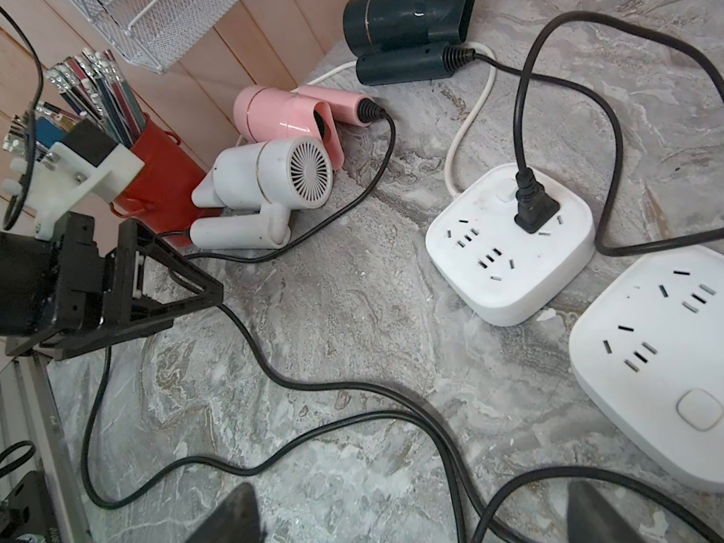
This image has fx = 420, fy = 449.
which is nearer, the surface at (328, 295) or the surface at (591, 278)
The surface at (591, 278), it seems.

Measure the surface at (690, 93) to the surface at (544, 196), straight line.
approx 0.164 m

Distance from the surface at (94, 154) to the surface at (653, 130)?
0.404 m

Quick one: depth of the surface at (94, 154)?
Maybe 0.312 m.

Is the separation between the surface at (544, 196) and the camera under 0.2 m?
No.

